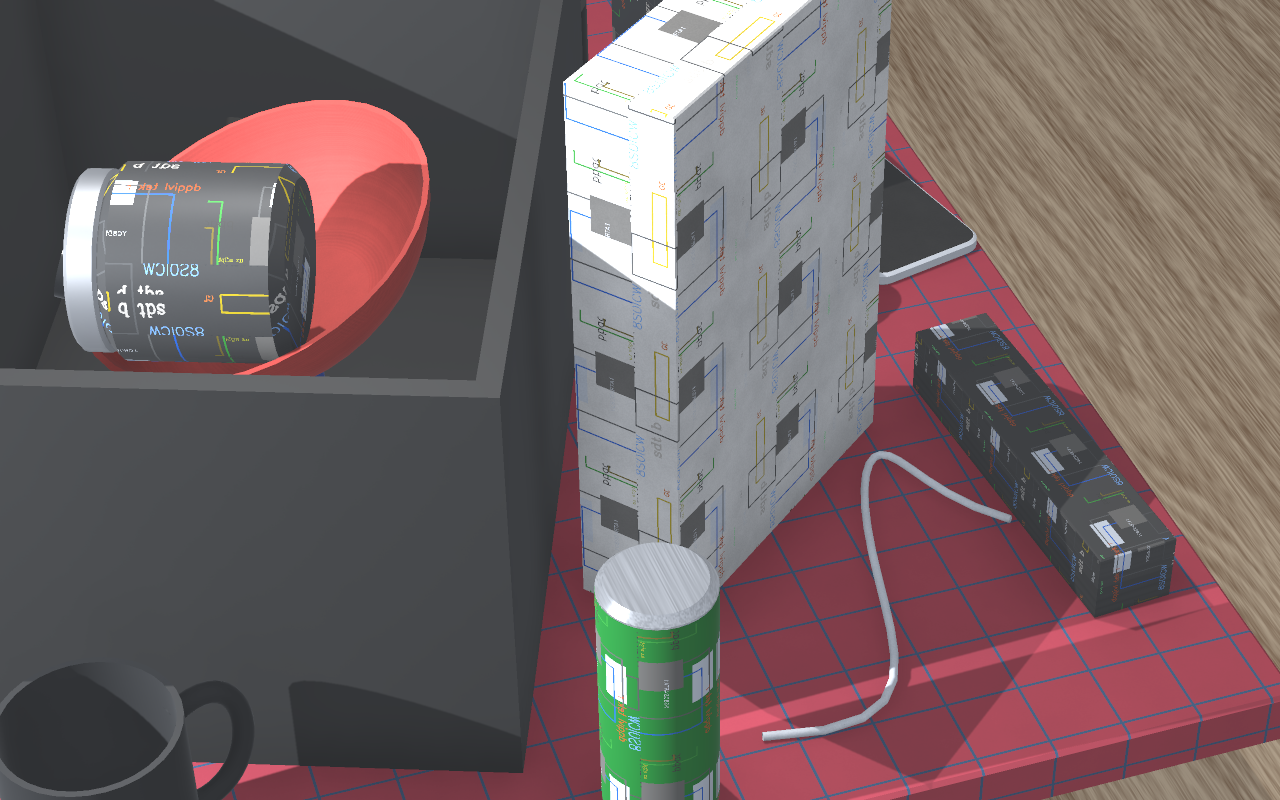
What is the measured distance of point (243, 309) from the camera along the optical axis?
1230 mm

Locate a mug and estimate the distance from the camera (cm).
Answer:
[113, 735], 123.8 cm

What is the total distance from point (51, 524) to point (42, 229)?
356 millimetres

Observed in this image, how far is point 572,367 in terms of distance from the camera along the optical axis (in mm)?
1508

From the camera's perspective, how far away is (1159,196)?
270.8 cm

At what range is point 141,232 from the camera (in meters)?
1.228

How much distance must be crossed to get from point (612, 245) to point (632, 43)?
0.088 metres

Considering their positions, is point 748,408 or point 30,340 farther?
point 30,340

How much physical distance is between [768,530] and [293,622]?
0.277m

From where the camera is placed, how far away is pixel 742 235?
50.13 inches

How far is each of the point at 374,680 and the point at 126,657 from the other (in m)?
0.111

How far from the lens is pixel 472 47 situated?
150.9 centimetres

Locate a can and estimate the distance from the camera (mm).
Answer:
(658, 674), 1196 mm

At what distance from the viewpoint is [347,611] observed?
1.237 metres

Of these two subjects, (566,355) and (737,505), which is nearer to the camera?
(737,505)

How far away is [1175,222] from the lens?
8.777 feet

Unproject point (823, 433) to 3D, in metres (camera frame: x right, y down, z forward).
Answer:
(0.092, 0.017, 1.432)

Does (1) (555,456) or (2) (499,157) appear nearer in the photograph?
(1) (555,456)

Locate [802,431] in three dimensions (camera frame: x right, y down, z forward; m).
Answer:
(0.080, 0.016, 1.408)
